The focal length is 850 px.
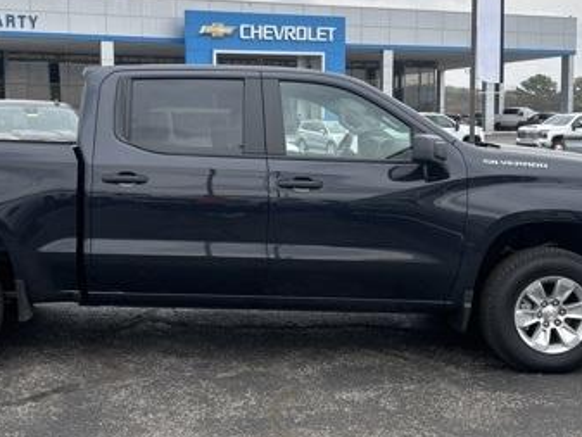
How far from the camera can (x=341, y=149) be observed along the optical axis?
535cm

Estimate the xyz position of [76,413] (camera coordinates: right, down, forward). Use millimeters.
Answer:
(-1159, 1057, 4562)

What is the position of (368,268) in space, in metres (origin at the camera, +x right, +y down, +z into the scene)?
(0.47, 0.30, 5.24)

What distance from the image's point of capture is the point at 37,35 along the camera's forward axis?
4014cm

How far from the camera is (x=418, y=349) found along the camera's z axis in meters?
6.00

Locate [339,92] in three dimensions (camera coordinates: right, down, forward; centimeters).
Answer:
(30, -79, 536)

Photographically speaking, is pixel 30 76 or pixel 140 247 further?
pixel 30 76

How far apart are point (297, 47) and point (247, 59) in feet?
10.4

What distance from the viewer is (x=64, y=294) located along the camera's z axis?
5245mm

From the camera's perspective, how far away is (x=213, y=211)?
5139 millimetres

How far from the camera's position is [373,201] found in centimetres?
520

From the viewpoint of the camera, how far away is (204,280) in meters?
5.22

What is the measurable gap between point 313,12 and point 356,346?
4280 cm

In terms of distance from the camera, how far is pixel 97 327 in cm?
635

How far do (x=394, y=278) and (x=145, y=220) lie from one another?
155 centimetres

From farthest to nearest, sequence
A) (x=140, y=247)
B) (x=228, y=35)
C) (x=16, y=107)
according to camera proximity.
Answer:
(x=228, y=35), (x=16, y=107), (x=140, y=247)

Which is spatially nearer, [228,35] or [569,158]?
[569,158]

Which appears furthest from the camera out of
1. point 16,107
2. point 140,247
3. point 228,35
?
point 228,35

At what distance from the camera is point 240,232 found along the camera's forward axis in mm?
5173

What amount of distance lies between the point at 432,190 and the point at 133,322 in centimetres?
259

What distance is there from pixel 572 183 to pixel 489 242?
623 mm

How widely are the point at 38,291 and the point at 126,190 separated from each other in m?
0.85

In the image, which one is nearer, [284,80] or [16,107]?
[284,80]
